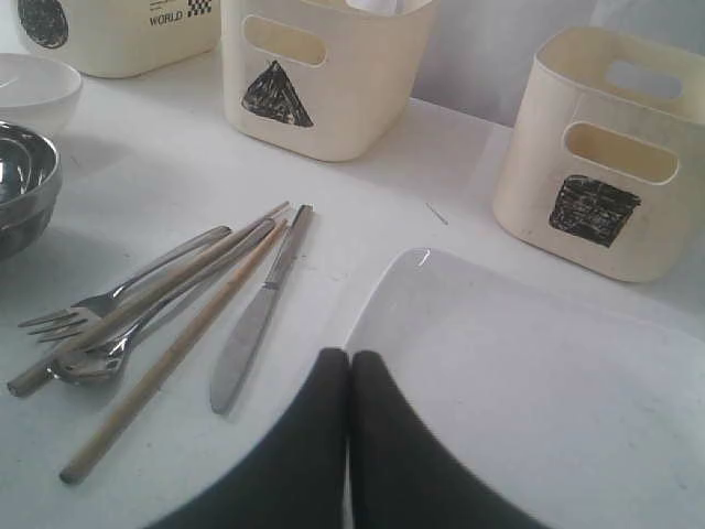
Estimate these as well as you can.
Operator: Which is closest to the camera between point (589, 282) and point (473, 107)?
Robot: point (589, 282)
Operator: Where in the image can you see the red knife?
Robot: No red knife in view.
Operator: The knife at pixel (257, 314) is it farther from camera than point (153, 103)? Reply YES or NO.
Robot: NO.
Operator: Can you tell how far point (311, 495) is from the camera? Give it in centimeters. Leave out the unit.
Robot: 6.5
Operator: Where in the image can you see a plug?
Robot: Plug not visible.
